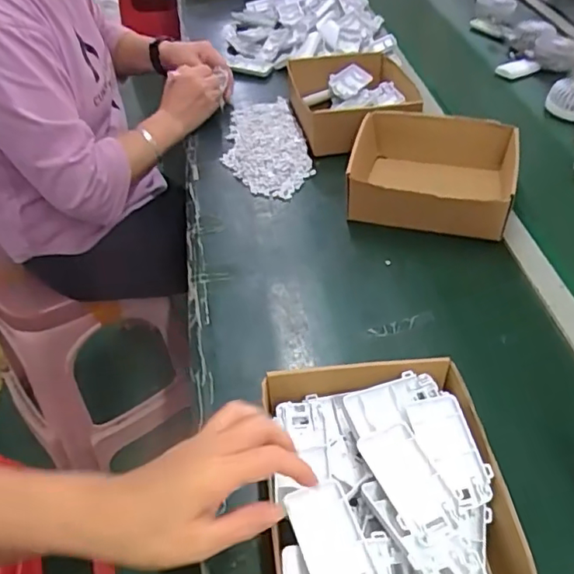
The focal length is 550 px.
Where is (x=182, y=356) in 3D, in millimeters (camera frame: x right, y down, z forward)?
(-212, 143, 1117)

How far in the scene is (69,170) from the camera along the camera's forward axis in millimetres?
752

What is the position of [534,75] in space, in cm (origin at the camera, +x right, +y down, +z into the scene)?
(47.6, -40.1, 107.0)

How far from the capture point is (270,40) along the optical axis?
43.64 inches

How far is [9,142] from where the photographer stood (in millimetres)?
727

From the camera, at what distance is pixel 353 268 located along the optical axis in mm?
673

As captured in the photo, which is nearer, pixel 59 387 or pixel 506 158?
pixel 506 158

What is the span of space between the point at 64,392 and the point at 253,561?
2.626ft

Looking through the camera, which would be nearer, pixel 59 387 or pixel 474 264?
pixel 474 264

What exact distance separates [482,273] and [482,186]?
224mm

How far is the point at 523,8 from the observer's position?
4.484 ft

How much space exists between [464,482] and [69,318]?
788 millimetres

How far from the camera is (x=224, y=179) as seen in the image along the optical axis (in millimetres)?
816

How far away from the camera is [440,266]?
67.0cm

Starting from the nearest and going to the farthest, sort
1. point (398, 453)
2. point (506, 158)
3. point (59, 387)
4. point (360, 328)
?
point (398, 453)
point (360, 328)
point (506, 158)
point (59, 387)

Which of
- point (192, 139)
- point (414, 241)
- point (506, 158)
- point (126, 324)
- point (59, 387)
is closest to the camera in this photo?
point (414, 241)

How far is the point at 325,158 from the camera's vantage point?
84.6cm

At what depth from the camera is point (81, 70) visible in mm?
797

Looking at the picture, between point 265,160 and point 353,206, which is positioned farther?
point 265,160

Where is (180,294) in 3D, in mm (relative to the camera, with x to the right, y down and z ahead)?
(-197, 17, 1039)

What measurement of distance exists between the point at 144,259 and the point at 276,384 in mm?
599

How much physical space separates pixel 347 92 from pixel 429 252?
1.235 feet

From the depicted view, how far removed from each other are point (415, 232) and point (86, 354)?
1117 mm
